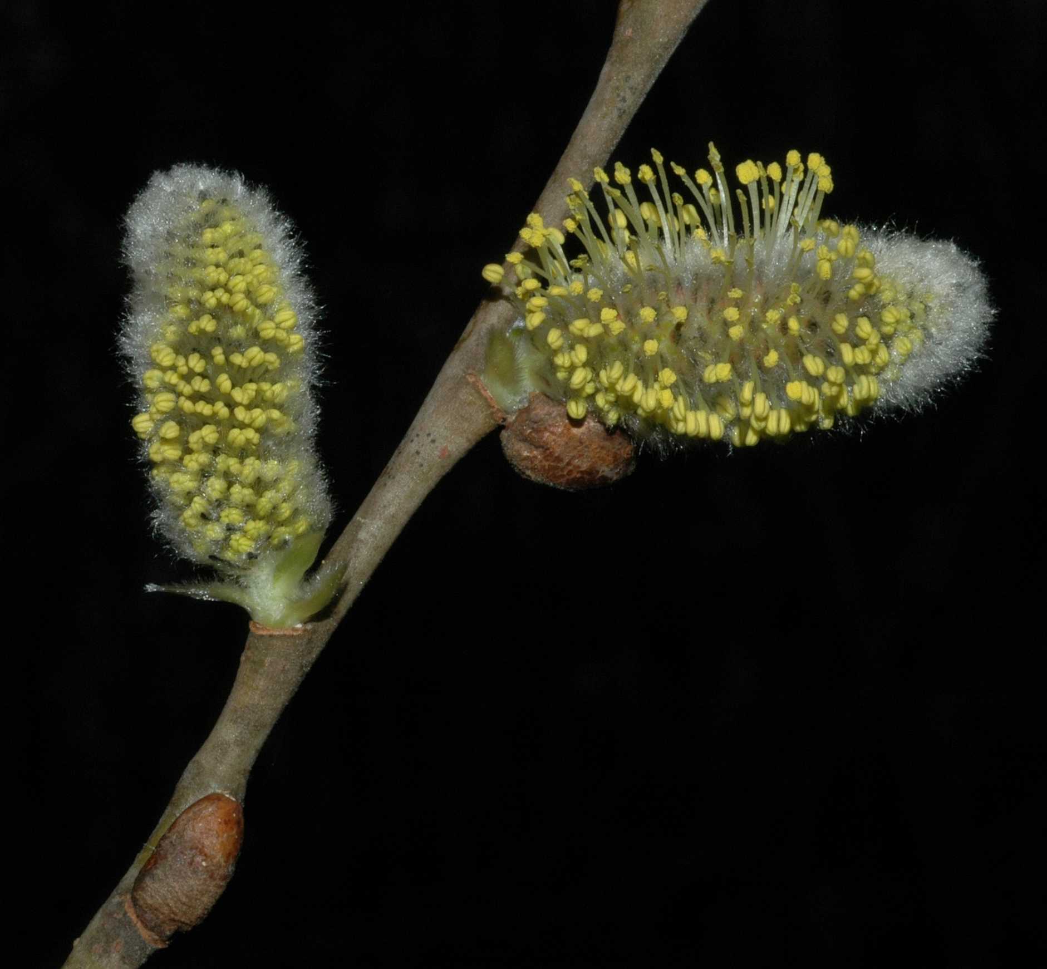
I'm wondering whether the fuzzy white catkin seen at [730, 308] is less wide than 3 cm. (yes/no) Yes
The fuzzy white catkin seen at [730, 308], length end to end? [cm] 2.5
Find the distance between the brown bud scale seen at [188, 867] and the camera. [cm] 8.7
